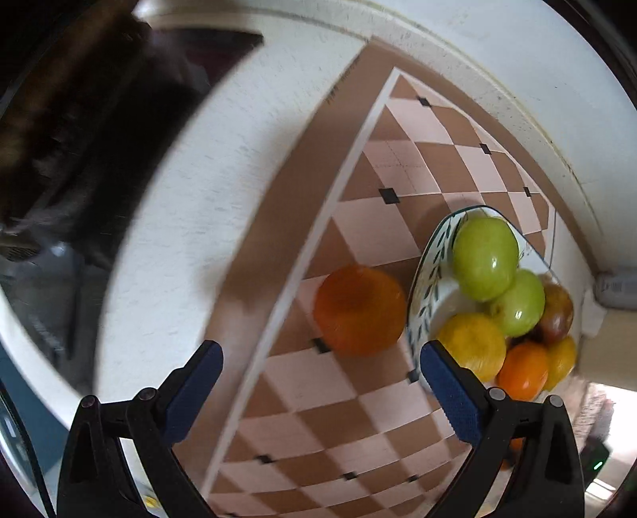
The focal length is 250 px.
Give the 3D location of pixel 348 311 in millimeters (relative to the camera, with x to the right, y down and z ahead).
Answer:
(14, 21, 120)

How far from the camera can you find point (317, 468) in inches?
6.54

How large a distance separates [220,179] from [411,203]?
14.6cm

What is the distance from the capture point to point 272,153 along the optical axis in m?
0.162

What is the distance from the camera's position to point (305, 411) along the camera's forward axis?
16.5 cm

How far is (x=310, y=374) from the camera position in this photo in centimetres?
16.6

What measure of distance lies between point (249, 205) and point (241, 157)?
3.8 centimetres

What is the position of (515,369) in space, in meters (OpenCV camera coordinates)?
(0.179, 0.091, 0.155)

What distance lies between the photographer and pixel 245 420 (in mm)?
158

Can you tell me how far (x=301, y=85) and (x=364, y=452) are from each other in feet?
1.073

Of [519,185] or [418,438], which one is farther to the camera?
[519,185]

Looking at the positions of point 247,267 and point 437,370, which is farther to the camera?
point 247,267

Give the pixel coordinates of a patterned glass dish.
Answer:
(424, 274)

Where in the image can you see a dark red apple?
(557,314)

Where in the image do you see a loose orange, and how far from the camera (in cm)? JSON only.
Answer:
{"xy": [359, 310], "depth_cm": 11.9}

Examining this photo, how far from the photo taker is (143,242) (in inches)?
5.78

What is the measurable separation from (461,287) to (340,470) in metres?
0.192

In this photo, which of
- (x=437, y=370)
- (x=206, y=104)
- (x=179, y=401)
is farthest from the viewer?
(x=206, y=104)

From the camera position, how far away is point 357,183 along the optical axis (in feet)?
0.562

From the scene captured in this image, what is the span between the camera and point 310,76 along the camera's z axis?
0.166m
